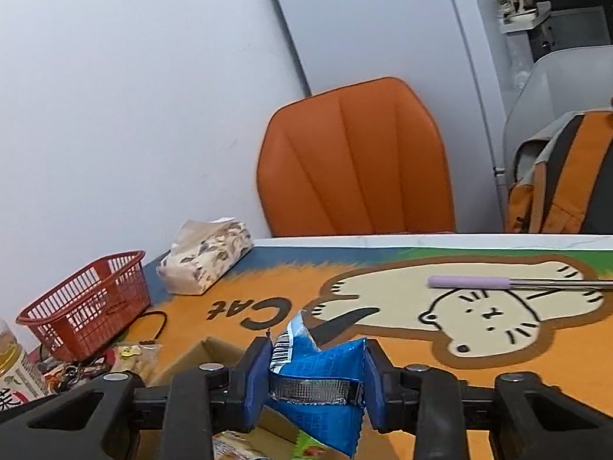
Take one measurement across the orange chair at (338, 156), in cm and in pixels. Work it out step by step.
True size: about 46.8 cm
Edges: (258, 159), (445, 154)
Size in the image = sqrt((445 - 258)^2 + (159 - 154)^2) = 187 px
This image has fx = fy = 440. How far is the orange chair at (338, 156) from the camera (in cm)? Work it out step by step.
Depth = focal length * true size / size in the image = 440 * 46.8 / 187 = 110.1 cm
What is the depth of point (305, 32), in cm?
113.4
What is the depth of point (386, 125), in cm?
105.0
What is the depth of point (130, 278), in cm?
63.0
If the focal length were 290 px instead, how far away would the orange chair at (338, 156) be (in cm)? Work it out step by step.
Depth = focal length * true size / size in the image = 290 * 46.8 / 187 = 72.6 cm
